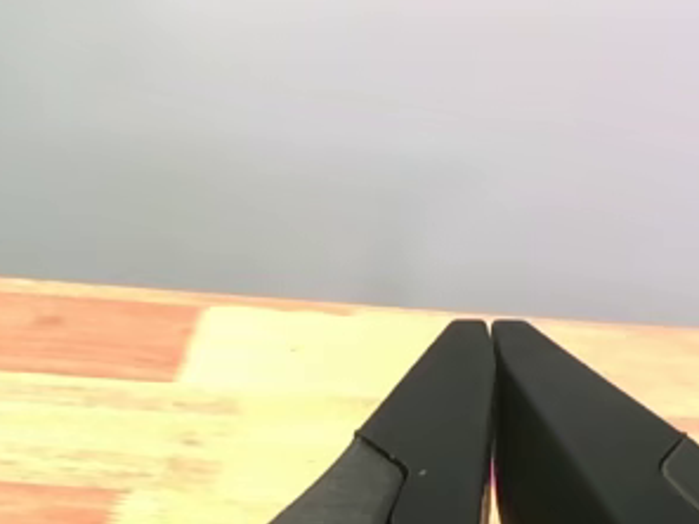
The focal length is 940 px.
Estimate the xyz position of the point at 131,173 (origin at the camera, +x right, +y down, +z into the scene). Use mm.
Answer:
(-242, -100, 1051)

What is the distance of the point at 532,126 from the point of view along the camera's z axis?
1002 millimetres

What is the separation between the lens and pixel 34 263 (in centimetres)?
110.0

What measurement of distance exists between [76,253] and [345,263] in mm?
308

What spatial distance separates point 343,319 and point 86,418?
0.15 metres

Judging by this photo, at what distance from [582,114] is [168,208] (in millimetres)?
472

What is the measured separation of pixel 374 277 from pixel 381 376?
620 millimetres

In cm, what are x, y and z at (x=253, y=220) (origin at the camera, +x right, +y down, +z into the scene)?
(-10.7, -4.8, 106.7)

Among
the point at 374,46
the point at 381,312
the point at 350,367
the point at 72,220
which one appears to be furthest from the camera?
the point at 72,220

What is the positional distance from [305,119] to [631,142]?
1.177 feet

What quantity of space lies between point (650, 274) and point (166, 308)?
70.7cm

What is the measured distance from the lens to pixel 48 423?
421 millimetres

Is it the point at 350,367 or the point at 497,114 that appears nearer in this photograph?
the point at 350,367

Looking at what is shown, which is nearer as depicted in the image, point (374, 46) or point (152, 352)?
point (152, 352)

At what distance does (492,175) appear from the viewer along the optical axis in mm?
1029

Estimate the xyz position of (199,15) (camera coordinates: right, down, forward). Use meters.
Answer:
(-0.157, -0.260, 0.976)

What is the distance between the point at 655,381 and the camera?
47.9 cm

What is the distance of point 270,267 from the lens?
3.576ft

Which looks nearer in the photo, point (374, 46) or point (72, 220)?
point (374, 46)

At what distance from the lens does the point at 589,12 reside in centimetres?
94.8

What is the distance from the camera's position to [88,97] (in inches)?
40.11

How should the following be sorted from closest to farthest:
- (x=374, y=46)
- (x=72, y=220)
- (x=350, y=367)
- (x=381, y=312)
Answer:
(x=350, y=367)
(x=381, y=312)
(x=374, y=46)
(x=72, y=220)

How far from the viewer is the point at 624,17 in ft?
3.10
